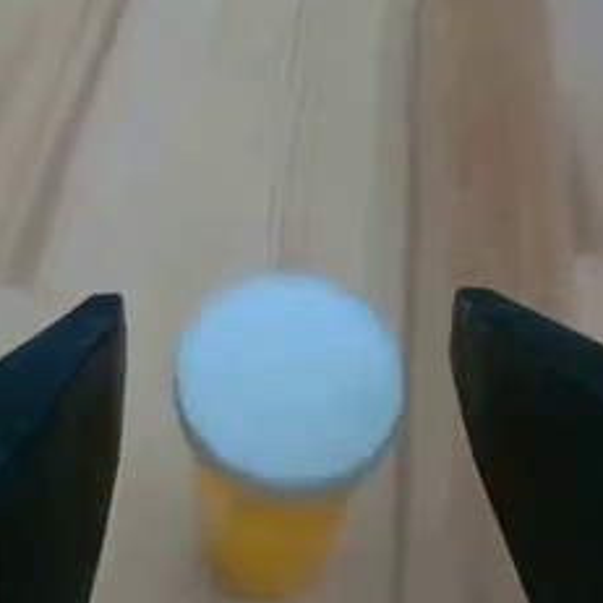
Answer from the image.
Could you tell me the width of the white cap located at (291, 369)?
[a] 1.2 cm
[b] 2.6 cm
b
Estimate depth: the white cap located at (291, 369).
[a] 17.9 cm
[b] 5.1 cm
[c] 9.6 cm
c
